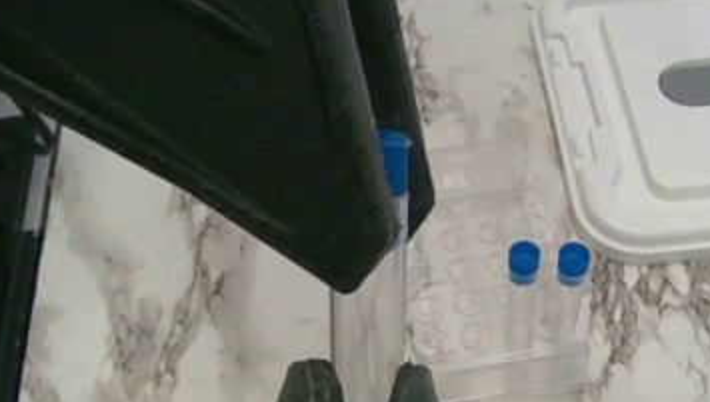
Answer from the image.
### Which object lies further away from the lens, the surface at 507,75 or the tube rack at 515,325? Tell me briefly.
Probably the surface at 507,75.

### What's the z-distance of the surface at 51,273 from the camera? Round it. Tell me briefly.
48 centimetres or so.

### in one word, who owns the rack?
unknown

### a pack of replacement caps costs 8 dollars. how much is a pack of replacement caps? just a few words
8 dollars

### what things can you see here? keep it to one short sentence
there are clear tubes, a clear rack, a white plastic lid-like object and black gripper parts on a countertop.

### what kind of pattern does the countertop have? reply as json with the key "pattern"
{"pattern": "marbled"}

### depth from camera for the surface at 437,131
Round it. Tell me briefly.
Estimated at 51 centimetres.

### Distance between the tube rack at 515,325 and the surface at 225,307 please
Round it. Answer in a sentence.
That's roughly 15 centimetres.

